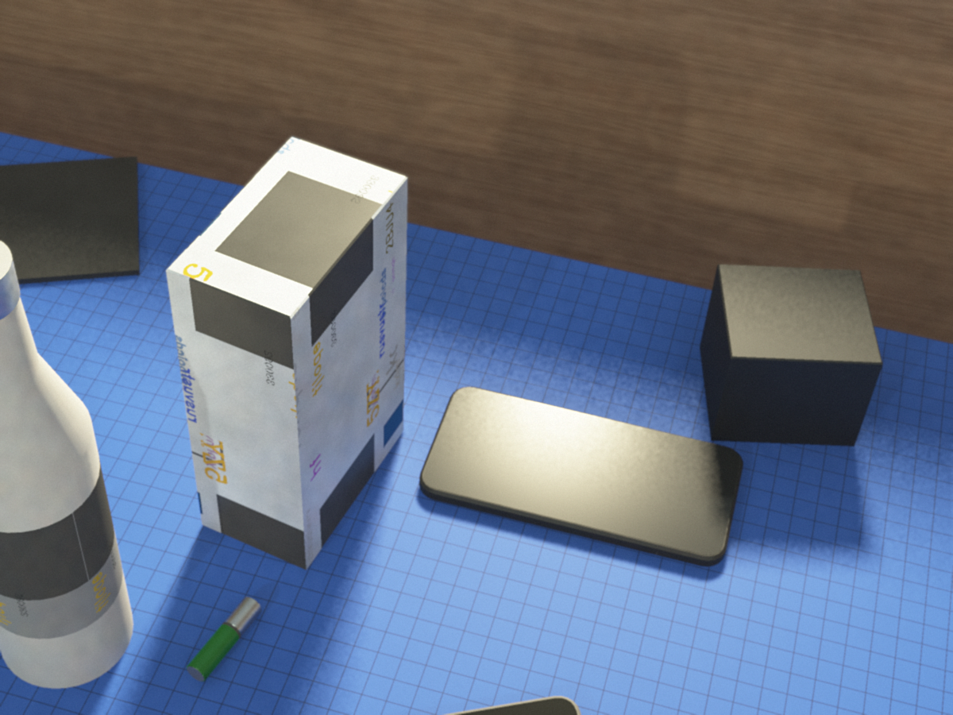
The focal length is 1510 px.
From the lens, the surface at column 179, row 384 is about 80.6 cm away.
The distance from the camera to the battery seen at column 224, row 639 is 68.6 cm.
The distance between the lens and the box seen at column 788, row 355 is 75.1 cm.
Seen from the camera, the phone seen at column 584, row 475 lies at a depth of 76.5 cm.
Ranking the surface at column 380, row 410 and the surface at column 881, row 175 by depth, the farther comes out as the surface at column 881, row 175.
The scene depth at the surface at column 897, row 320 is 108.9 cm.
